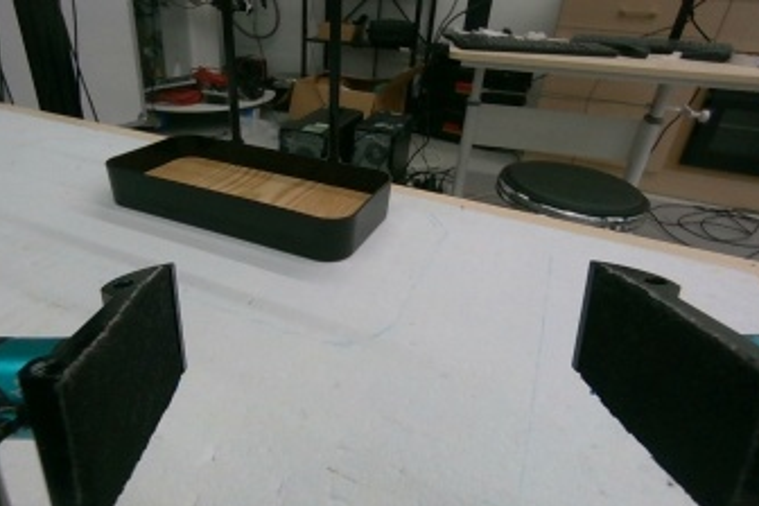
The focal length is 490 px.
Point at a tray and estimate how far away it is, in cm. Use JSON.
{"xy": [328, 220], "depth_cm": 29.1}
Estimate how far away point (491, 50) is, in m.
1.280
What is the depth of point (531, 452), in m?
0.188
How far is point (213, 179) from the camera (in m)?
0.389
